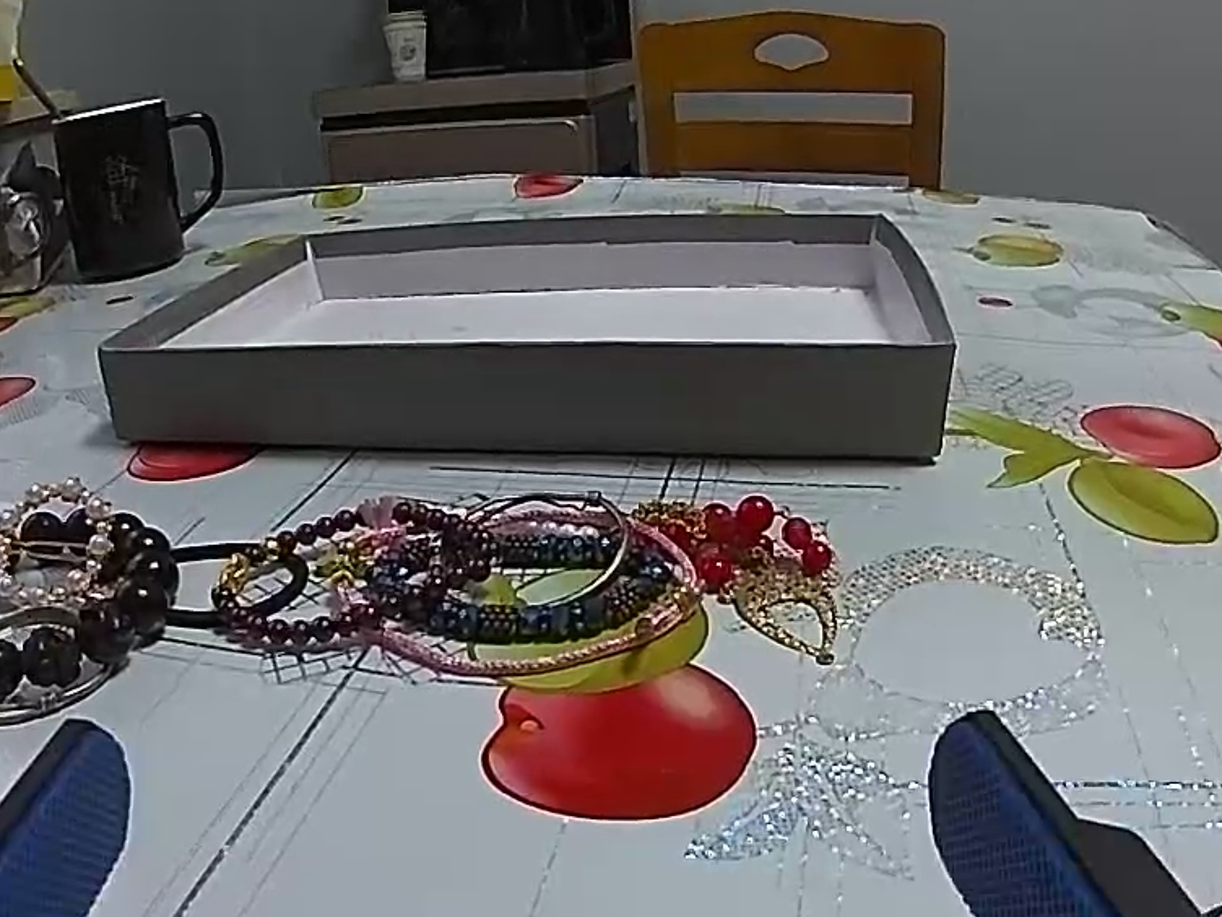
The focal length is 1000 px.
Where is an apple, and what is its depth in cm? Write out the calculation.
Position in the image: (654, 750)
Edge pixels: (481, 767), (754, 732)
Size in the image = √((754 − 481)² + (767 − 732)²) = 275 px
Physical size ≈ 5.4 cm
Depth = focal length × physical size ÷ size in the image = 1000 × 5.4 ÷ 275 = 19.6 cm
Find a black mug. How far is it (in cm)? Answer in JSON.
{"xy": [121, 184], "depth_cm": 61.8}
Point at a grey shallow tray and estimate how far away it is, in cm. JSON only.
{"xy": [517, 382], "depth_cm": 30.8}
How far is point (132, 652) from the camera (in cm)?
23.0
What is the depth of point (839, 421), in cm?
29.0
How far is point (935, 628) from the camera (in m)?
0.21
